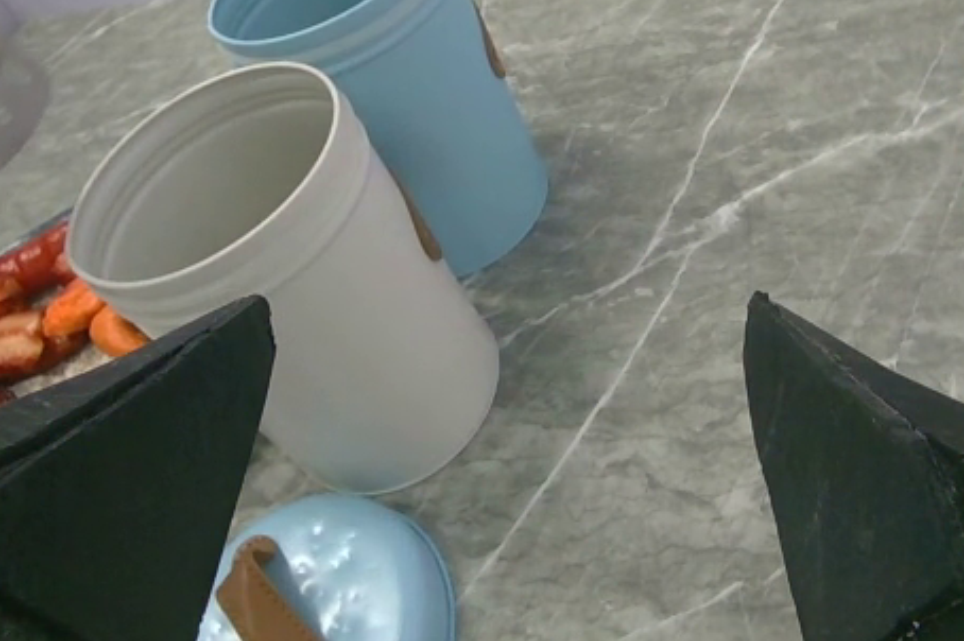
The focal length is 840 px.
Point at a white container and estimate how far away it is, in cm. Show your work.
Pixel: (249, 189)
Edges: (145, 122), (475, 431)
Span in pixels = sqrt((475 - 145)^2 + (431 - 122)^2) = 452 px
True span ≈ 18.2 cm
Distance from the camera = focal length * true span / span in pixels = 840 * 18.2 / 452 = 33.8 cm
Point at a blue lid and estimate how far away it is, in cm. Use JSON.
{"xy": [357, 569], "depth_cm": 30.6}
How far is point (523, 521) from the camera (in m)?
0.328
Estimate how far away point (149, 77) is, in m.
0.678
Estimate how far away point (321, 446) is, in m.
0.327
